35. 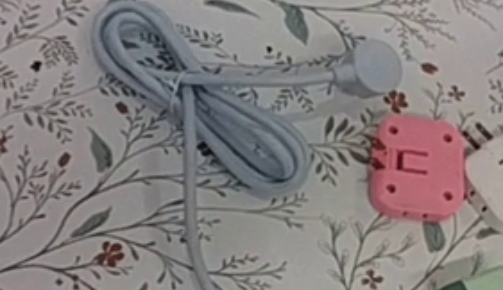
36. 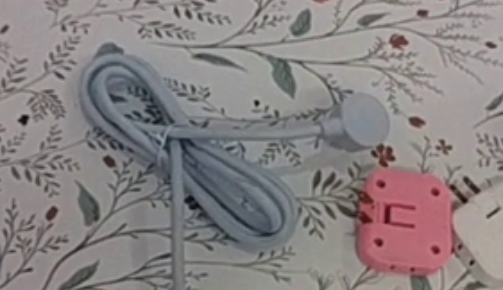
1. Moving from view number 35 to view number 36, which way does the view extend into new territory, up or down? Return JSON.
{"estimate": "up"}
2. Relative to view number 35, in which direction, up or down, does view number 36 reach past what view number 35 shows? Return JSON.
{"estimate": "up"}
